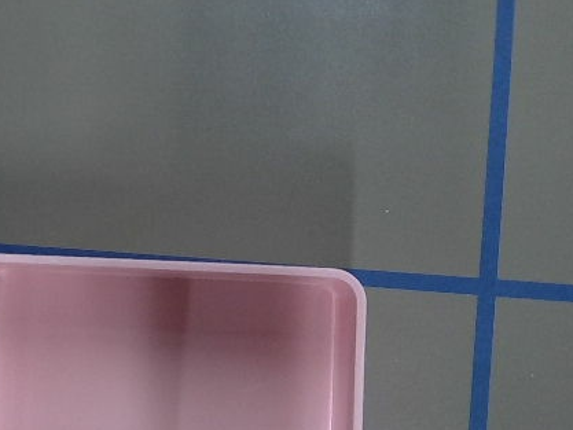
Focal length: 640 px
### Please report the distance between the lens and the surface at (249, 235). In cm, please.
39.8

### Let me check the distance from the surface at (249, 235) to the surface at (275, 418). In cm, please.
11.4

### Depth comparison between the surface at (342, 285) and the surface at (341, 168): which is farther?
surface at (341, 168)

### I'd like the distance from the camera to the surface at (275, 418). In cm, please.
38.8

